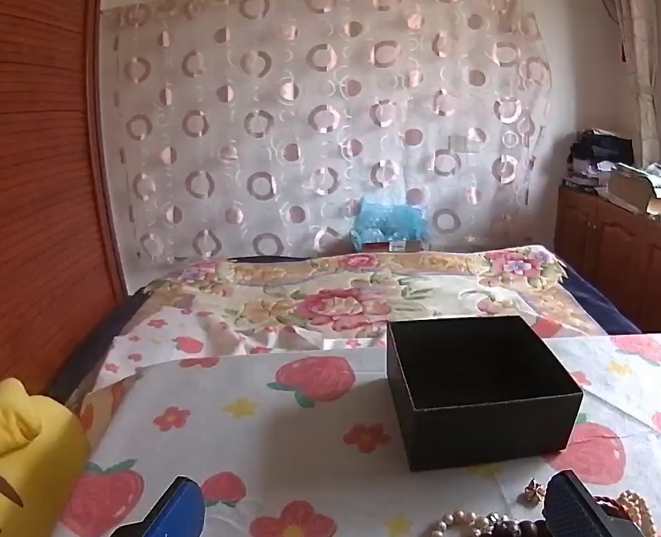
### Say how far point column 114, row 259 is from point column 184, row 45. Report lengths in metres. Digits only.
1.28

### I'm trying to tell which is farther from the camera, point column 94, row 275 or point column 643, row 121.
point column 643, row 121

### Which has the larger depth value, point column 184, row 45 or point column 114, row 259?
point column 184, row 45

### From this vantage point, how far off is point column 91, row 517? Report lengths in metres. Digits only.
0.24

### Compute the depth of point column 478, row 78 in camera coordinates. Report lengths in metres. Digits only.
1.96

### Taking depth into account, what's the distance between point column 483, row 54 and point column 643, row 121? Report lengths in metres. Digits only.
0.88

### Point column 483, row 54 — depth? Report lengths in metres. Digits only.
1.91

### What is the distance between point column 91, row 517 and point column 478, row 78, measured point to point? Report lengths in metres. Digits only.
2.28

